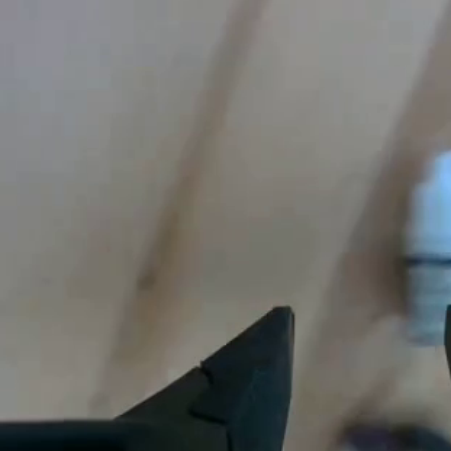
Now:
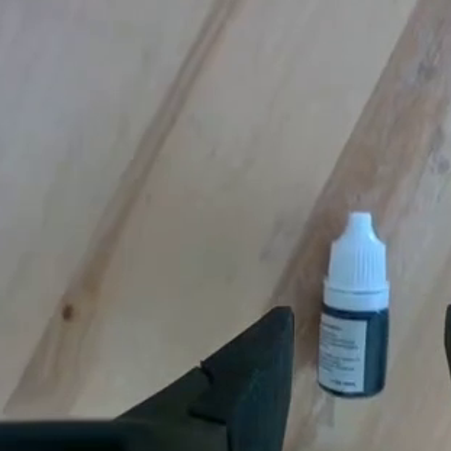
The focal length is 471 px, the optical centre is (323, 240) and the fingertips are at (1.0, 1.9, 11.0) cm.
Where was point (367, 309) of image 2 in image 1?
out of view
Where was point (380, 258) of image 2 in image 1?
out of view
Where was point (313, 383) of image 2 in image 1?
[400, 334]
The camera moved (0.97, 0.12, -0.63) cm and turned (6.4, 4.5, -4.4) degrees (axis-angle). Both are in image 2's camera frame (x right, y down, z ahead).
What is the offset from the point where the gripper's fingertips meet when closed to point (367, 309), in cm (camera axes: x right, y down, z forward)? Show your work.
Match in image 1: out of view, so can't triangulate
Depth ~ 12.2 cm
Right of the camera = (x - centre x) * depth / focal length = (367 - 323) * 12.2 / 471 = 1.1 cm
Down from the camera = (y - centre y) * depth / focal length = (309 - 240) * 12.2 / 471 = 1.8 cm
Offset = (right, down, depth) - fingertips = (1.1, 1.8, 12.2) - (1.0, 1.9, 11.0) = (0.1, -0.1, 1.2) cm
If I closed now, would that point be between the fingertips? maybe
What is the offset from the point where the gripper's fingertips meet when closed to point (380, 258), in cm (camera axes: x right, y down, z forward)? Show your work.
Match in image 1: out of view, so can't triangulate
Depth ~ 12.7 cm
Right of the camera = (x - centre x) * depth / focal length = (380 - 323) * 12.7 / 471 = 1.5 cm
Down from the camera = (y - centre y) * depth / focal length = (258 - 240) * 12.7 / 471 = 0.5 cm
Offset = (right, down, depth) - fingertips = (1.5, 0.5, 12.7) - (1.0, 1.9, 11.0) = (0.5, -1.4, 1.7) cm
If I closed now, would that point be between the fingertips? no
